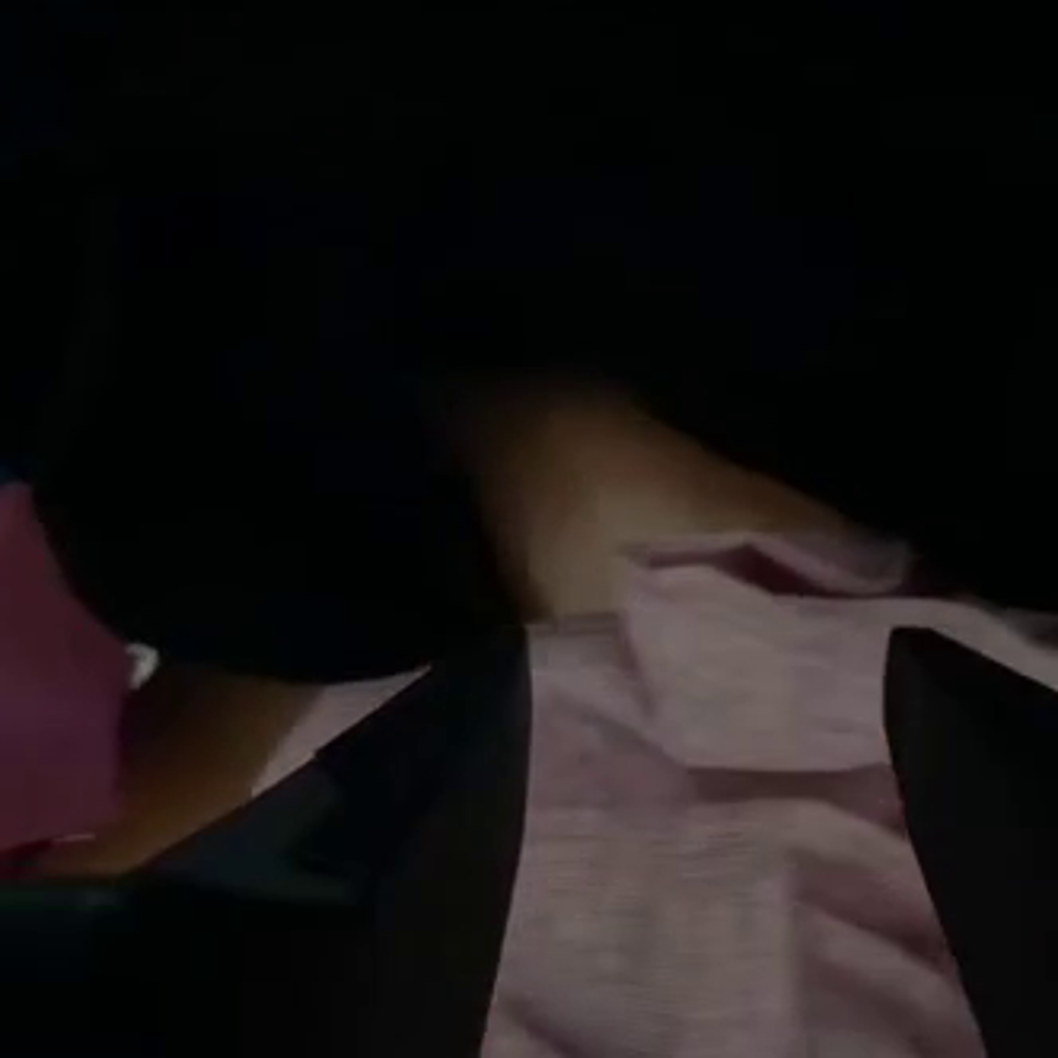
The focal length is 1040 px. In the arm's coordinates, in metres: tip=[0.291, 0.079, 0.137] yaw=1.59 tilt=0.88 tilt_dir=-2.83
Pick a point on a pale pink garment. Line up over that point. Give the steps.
Pale pink garment: pixel (721, 928)
Where the gripper would land: (824, 800)
Offset right in the image ≈ -0.020 m
Offset up in the image ≈ -0.020 m
Image right, in the arm's axes = (cos(yaw), sin(yaw)) = (cos(1.59), sin(1.59)) = (-0.019, 1.000)
Image up, in the arm's axes = (-sin(yaw), cos(yaw)) = (-1.000, -0.019)
Move = offset right * image right + offset up * image up = -0.020 * (-0.019, 1.000) + (-0.020) * (-1.000, -0.019) = (0.020, -0.020) m
Target = tip + move = (0.291, 0.079) + (0.020, -0.020) = (0.311, 0.059) m
Distance to move = sqrt(0.020^2 + (-0.020)^2) = 0.028 m
Already lined up (within 0.02 m)? 0.028 >= 0.02, so no
